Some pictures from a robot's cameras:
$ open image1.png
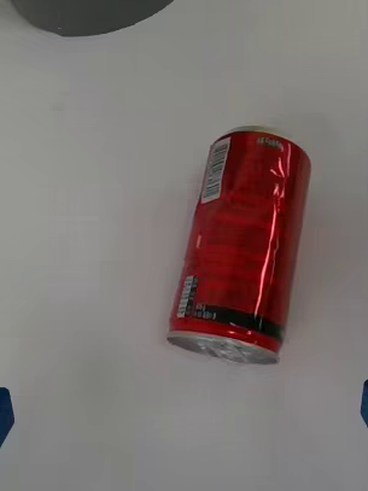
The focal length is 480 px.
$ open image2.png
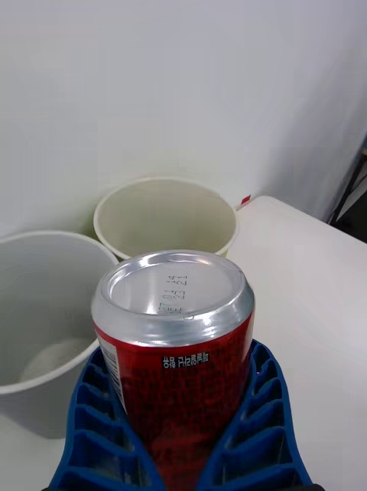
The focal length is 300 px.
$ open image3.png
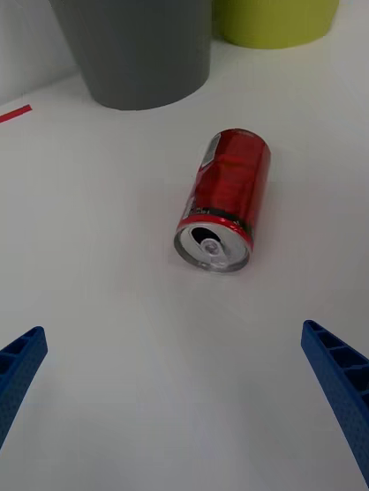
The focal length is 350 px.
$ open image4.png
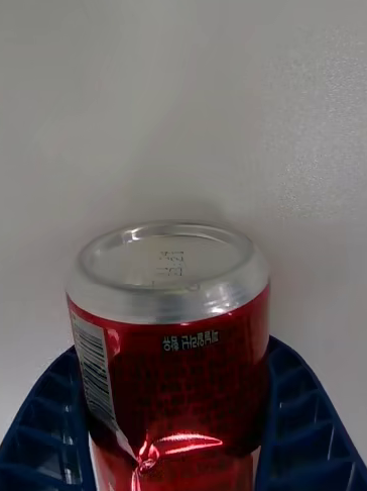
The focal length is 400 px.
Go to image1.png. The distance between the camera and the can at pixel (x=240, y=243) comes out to 20.5 centimetres.
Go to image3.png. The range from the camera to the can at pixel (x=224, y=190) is 22.8 centimetres.
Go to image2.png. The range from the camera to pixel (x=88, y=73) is 35.7 centimetres.
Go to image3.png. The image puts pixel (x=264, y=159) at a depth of 25.8 centimetres.
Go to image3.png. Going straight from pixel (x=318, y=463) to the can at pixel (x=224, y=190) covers 15.8 centimetres.
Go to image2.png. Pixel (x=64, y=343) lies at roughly 47.7 centimetres from the camera.
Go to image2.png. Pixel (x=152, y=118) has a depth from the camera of 45.4 centimetres.
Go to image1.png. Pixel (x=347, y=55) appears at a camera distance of 29.4 centimetres.
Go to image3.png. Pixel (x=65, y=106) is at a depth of 42.8 centimetres.
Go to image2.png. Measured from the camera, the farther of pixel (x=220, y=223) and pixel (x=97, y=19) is pixel (x=220, y=223).
